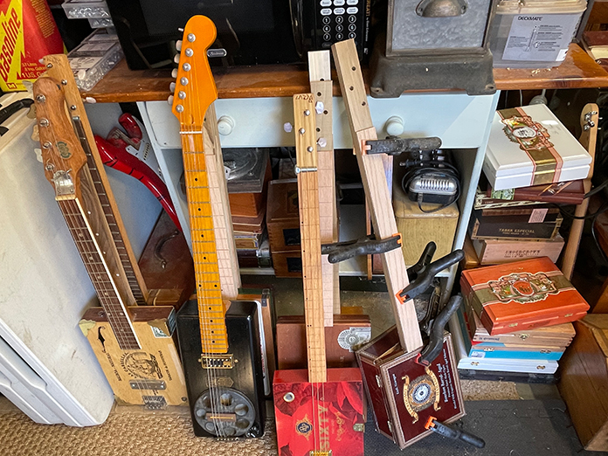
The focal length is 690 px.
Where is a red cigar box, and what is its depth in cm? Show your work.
Pixel: (521, 295)
Edge pixels: (462, 291), (588, 304)
Apparent size = √((588 − 462)² + (304 − 291)²) = 127 px
True size ≈ 27.3 cm
Distance = focal length × true size / apparent size = 690 × 27.3 / 127 = 148.3 cm
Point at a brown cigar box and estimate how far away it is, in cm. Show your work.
Pixel: (334, 341)
Edge pixels: (277, 346), (370, 335)
Apparent size = √((370 − 277)² + (346 − 335)²) = 94 px
True size ≈ 20.4 cm
Distance = focal length × true size / apparent size = 690 × 20.4 / 94 = 149.7 cm
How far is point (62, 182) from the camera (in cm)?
127.8
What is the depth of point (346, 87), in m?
1.233
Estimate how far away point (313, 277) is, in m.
1.357
